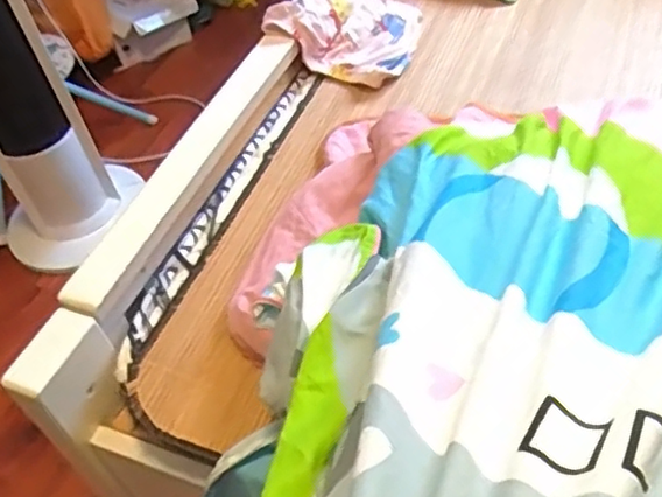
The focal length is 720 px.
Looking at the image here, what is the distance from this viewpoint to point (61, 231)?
145.1 centimetres

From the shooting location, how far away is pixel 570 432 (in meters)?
0.41

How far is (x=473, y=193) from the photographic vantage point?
701 mm

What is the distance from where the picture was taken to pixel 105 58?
1.78m

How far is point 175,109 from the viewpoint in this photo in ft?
5.83

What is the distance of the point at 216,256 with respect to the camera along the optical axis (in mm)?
884

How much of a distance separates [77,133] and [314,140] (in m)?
0.58

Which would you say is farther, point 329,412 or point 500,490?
point 329,412

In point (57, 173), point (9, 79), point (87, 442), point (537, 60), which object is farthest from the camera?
point (57, 173)

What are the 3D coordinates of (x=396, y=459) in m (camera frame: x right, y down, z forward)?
(0.038, 0.121, 0.421)

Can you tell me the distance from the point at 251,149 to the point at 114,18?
0.90 meters

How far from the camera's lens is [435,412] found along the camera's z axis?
0.48m

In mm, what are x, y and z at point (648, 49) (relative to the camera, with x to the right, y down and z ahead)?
(490, -306, 1068)

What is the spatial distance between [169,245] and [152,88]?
1.17 meters

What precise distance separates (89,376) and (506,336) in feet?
1.58

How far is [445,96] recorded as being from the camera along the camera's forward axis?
1.04 metres

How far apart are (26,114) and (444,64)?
740 millimetres

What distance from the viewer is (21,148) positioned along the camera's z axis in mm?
1341

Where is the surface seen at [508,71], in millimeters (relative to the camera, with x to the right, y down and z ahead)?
(272, -270, 1075)

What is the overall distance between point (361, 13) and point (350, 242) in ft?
1.86

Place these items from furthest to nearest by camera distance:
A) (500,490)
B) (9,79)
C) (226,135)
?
(9,79) → (226,135) → (500,490)

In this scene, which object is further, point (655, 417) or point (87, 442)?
point (87, 442)

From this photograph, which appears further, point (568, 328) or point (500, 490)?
point (568, 328)
